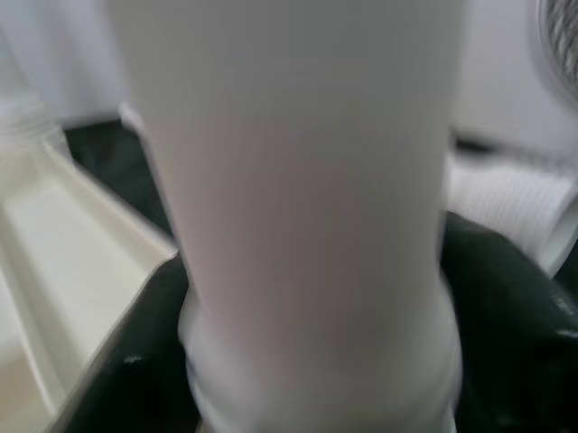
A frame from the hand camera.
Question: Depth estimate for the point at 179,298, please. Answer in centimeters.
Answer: 6.4 centimeters

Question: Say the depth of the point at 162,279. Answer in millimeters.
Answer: 69 millimeters

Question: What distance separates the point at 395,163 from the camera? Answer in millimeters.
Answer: 61 millimeters

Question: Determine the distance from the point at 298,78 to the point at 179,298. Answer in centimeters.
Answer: 4.2 centimeters

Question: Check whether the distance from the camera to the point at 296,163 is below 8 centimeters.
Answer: yes

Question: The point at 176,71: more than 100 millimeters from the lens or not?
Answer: no

